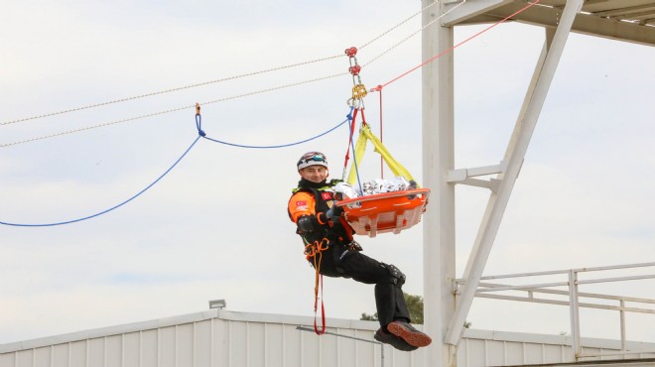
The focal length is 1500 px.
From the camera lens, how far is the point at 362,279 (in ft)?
44.2

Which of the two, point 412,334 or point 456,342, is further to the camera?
point 456,342

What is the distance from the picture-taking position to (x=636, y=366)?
1484 cm

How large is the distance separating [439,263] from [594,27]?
4.01 meters

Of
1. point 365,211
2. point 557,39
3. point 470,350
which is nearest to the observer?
point 365,211

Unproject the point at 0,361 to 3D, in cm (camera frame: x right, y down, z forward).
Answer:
(-659, 359, 3016)

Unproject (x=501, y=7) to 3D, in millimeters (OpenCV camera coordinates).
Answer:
(2151, -2175, 18484)

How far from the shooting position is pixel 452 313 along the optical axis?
18156 mm

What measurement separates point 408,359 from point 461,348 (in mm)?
1144

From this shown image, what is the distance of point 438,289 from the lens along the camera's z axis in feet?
59.5

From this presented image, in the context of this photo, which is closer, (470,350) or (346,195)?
(346,195)

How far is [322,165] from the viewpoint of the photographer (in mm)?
13055

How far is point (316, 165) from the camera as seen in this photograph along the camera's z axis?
13.0m

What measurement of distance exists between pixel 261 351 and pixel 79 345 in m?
3.68

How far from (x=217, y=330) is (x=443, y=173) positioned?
1276cm

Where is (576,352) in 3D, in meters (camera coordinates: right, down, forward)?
(2.74, 1.87, 16.50)

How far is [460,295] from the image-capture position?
1805 centimetres

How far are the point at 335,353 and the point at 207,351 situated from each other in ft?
8.61

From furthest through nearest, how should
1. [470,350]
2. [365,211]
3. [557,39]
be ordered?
[470,350]
[557,39]
[365,211]

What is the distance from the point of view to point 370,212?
1239 cm

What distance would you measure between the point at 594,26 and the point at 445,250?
3.83 m

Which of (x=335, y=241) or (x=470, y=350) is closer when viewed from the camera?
(x=335, y=241)

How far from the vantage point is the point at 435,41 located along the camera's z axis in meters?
18.3
